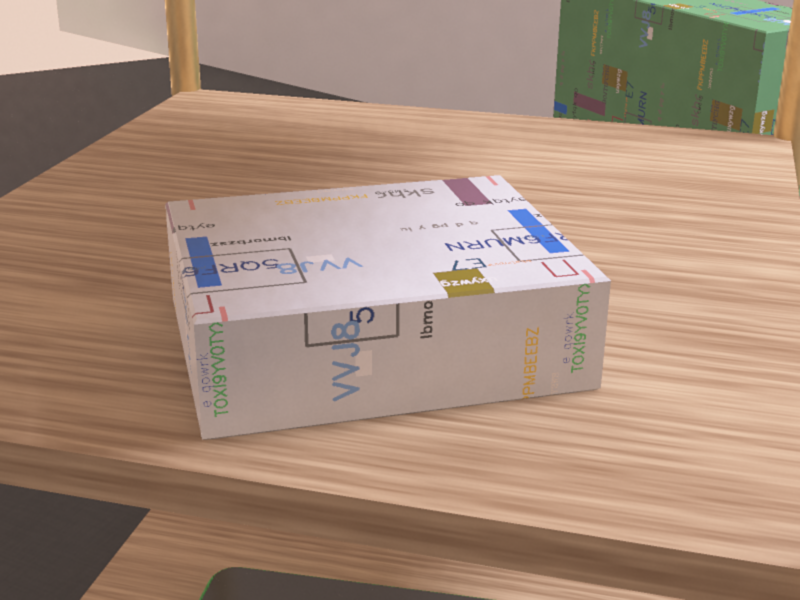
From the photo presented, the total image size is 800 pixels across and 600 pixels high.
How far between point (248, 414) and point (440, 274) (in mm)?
53

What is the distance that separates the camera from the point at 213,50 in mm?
4932

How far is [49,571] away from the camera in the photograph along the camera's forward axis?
0.52 metres

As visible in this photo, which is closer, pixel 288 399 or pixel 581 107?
pixel 288 399

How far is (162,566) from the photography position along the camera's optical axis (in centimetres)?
50.2

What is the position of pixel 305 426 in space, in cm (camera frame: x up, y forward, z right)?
(-2.8, 25.8, -2.1)

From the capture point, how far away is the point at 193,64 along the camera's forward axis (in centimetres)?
51.5

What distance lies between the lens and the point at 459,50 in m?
4.10

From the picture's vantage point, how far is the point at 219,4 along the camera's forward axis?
4816mm

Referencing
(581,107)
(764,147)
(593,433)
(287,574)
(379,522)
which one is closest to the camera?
(379,522)

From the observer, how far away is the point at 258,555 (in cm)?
51.0

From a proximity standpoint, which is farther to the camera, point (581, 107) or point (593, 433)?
point (581, 107)

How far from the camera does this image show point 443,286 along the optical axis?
0.844ft

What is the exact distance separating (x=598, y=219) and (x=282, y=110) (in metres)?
0.17

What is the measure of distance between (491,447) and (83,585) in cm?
31.5

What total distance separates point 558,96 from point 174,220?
0.46m

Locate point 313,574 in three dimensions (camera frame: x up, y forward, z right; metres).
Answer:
(-0.118, 0.498, -0.037)
